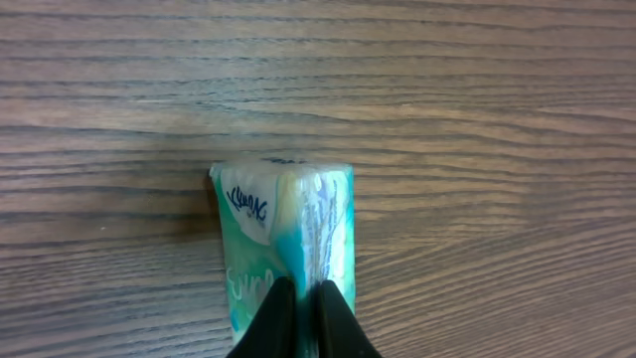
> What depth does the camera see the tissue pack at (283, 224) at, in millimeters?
92 millimeters
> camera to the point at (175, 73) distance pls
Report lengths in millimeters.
128 millimeters
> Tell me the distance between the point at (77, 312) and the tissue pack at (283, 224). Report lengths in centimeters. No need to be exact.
9 centimeters
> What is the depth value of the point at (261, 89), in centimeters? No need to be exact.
14 centimeters
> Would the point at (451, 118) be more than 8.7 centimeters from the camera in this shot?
yes
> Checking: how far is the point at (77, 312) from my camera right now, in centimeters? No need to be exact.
12 centimeters
